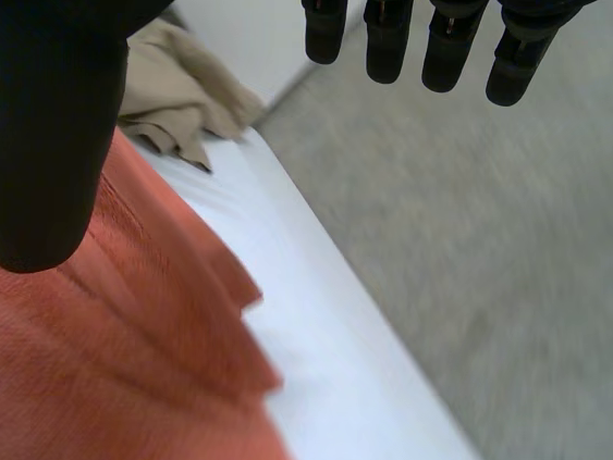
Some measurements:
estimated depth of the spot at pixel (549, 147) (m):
0.60
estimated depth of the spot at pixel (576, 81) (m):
0.60
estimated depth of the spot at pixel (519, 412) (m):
0.54
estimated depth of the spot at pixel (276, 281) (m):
0.44
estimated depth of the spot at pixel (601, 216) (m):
0.55
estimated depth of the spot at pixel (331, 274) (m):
0.61
